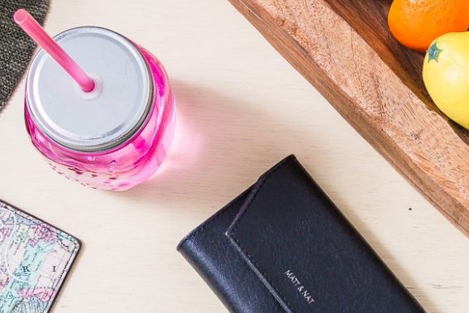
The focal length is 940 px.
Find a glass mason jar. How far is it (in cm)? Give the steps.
Pixel: (101, 114)
Edges: (63, 31), (136, 184)
Size in pixels = sqrt((136 - 63)^2 + (184 - 31)^2) = 170 px
True size: about 9.2 cm
Distance = focal length * true size / size in pixels = 940 * 9.2 / 170 = 50.9 cm
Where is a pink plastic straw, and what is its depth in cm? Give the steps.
Pixel: (53, 49)
Edges: (15, 11), (92, 90)
Size in pixels = sqrt((92 - 15)^2 + (90 - 11)^2) = 110 px
True size: about 5.6 cm
Distance = focal length * true size / size in pixels = 940 * 5.6 / 110 = 47.9 cm
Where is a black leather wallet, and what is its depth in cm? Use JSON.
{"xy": [304, 286], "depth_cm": 57.5}
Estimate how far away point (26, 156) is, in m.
0.60
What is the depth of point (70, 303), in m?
0.60
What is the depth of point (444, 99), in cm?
53.7
